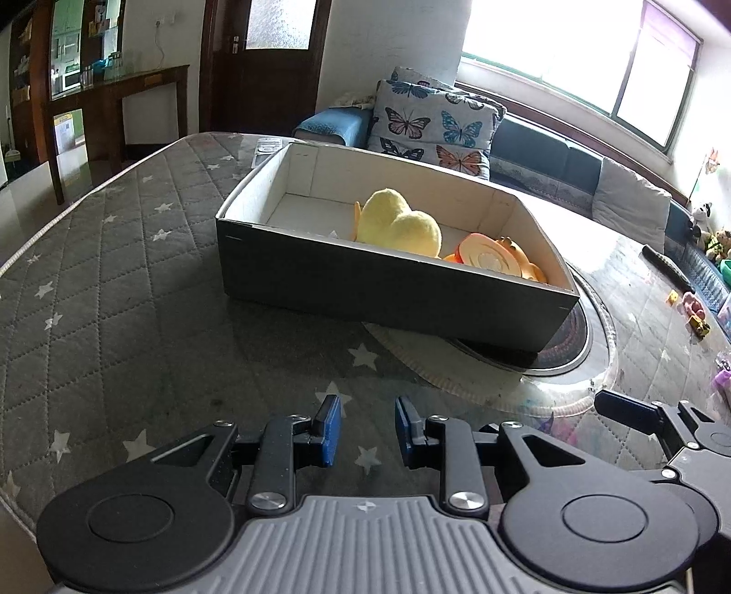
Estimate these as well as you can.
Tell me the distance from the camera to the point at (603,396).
It's 0.188 meters away.

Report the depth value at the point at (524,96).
Its depth is about 1.873 meters.

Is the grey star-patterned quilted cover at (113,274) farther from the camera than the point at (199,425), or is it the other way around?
The farther one is the grey star-patterned quilted cover at (113,274).

